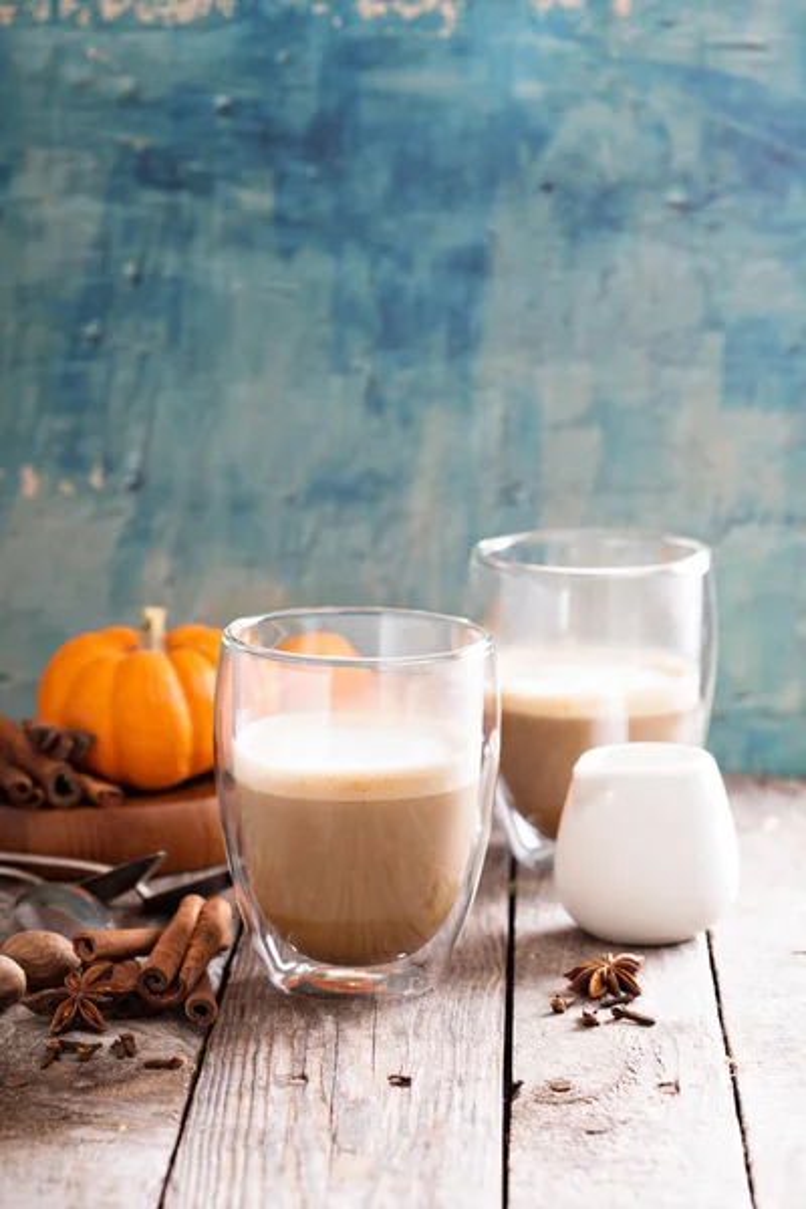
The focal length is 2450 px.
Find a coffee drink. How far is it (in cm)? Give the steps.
Location: (355, 831)
Edges: (315, 714), (397, 958)
Size in pixels = √((397 − 315)² + (958 − 714)²) = 257 px
Actual size ≈ 8.2 cm
Depth = focal length × actual size / size in pixels = 2450 × 8.2 / 257 = 78.2 cm
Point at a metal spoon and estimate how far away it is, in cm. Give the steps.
Location: (81, 899)
Edges: (17, 921), (164, 859)
Size in pixels = √((164 − 17)² + (921 − 859)²) = 160 px
Actual size ≈ 5.5 cm
Depth = focal length × actual size / size in pixels = 2450 × 5.5 / 160 = 84.2 cm
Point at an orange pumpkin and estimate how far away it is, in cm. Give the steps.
Location: (138, 700)
Edges: (51, 659), (212, 734)
Size in pixels = √((212 − 51)² + (734 − 659)²) = 178 px
Actual size ≈ 6.8 cm
Depth = focal length × actual size / size in pixels = 2450 × 6.8 / 178 = 93.6 cm
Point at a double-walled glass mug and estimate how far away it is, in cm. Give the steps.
Location: (357, 790)
Edges: (353, 992), (357, 609)
Size in pixels = √((357 − 353)² + (992 − 609)²) = 383 px
Actual size ≈ 12.2 cm
Depth = focal length × actual size / size in pixels = 2450 × 12.2 / 383 = 78.0 cm
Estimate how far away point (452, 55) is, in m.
1.025
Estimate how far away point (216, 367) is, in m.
1.056
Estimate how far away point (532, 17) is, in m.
1.021
